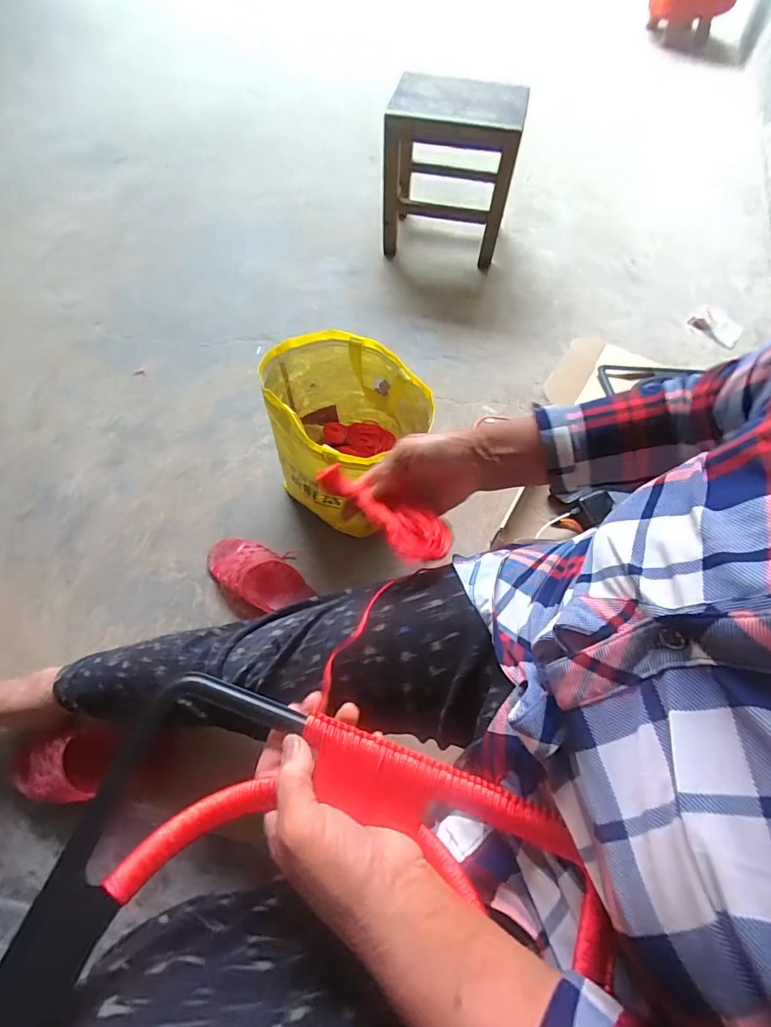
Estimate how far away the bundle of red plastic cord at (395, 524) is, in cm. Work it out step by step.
Edge pixels: (316, 481), (449, 551)
True size ≈ 15.1 cm
Apparent size = sqrt((449 - 316)^2 + (551 - 481)^2) = 150 px
Focal length ≈ 450 px
Distance from the camera = focal length * true size / apparent size = 450 * 15.1 / 150 = 45.3 cm
